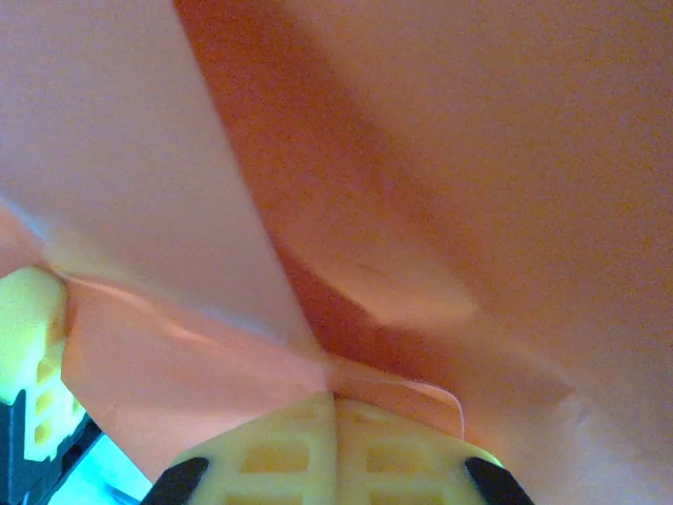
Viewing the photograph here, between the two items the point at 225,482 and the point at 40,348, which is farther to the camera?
the point at 40,348

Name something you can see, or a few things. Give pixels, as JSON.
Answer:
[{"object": "paper", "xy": [421, 158]}]

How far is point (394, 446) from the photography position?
0.071m

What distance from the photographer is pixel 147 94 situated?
2.77 inches

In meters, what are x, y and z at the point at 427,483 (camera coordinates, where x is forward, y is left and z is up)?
(0.058, -0.013, -0.032)

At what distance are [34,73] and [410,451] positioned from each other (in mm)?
100

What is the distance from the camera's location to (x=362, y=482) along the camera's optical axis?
0.191ft

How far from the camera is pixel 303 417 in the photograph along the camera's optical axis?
0.257 ft

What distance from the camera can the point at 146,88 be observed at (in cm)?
7.0

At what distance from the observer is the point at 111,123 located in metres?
0.079

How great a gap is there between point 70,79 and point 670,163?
0.094 meters

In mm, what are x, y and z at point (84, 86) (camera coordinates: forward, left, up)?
(77, 47, 32)

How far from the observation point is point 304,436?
7.1 centimetres

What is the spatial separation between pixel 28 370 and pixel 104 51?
0.103m

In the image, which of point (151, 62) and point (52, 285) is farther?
point (52, 285)

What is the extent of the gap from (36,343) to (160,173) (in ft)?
0.260

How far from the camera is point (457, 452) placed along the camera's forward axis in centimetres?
6.5
